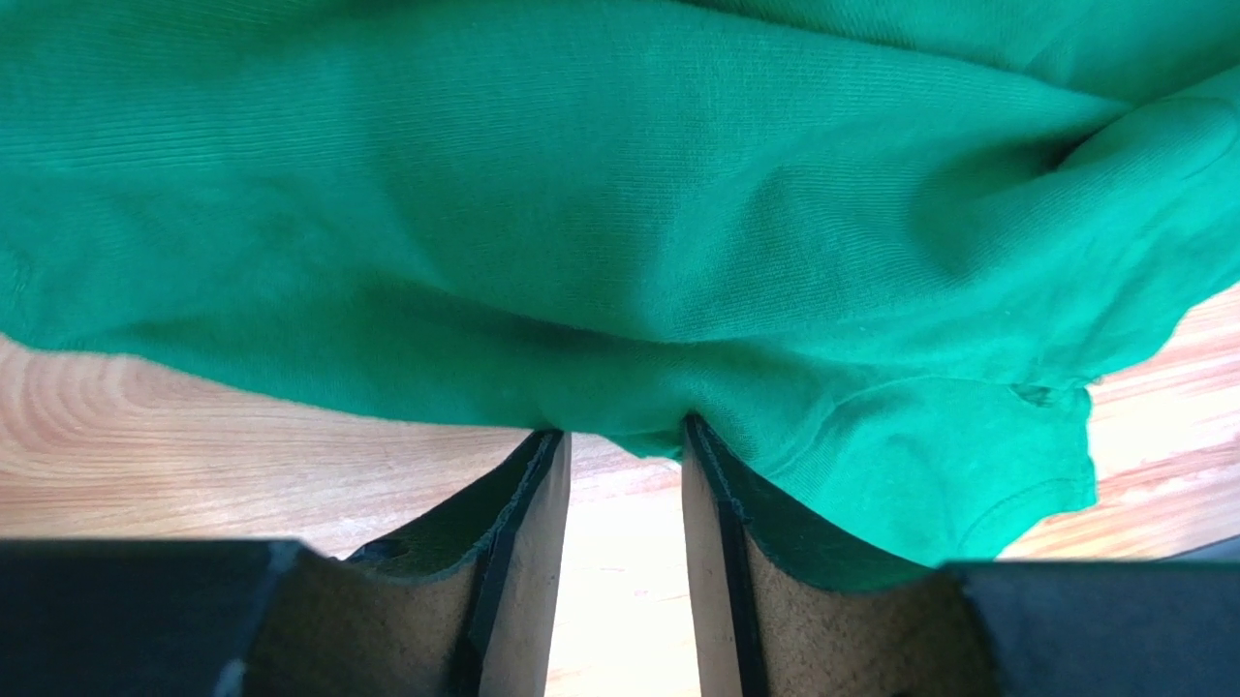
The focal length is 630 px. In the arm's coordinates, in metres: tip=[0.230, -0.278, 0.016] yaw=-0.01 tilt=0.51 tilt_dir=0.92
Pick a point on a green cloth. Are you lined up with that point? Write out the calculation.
Green cloth: pixel (820, 221)
Going straight down, the gripper lands at: (620, 425)
Offset right in the picture ≈ 0.049 m
Offset up in the picture ≈ 0.045 m
Picture right, in the arm's axes = (cos(yaw), sin(yaw)) = (cos(-0.01), sin(-0.01)) = (1.000, -0.010)
Picture up, in the arm's axes = (-sin(yaw), cos(yaw)) = (0.010, 1.000)
Move = offset right × picture right + offset up × picture up = 0.049 × (1.000, -0.010) + 0.045 × (0.010, 1.000) = (0.049, 0.045) m
Target = tip + move = (0.230, -0.278) + (0.049, 0.045) = (0.279, -0.233) m
Length of the move = √(0.049² + 0.045²) = 0.067 m
Lined up (within 0.02 m)? 0.067 ≥ 0.02, so no
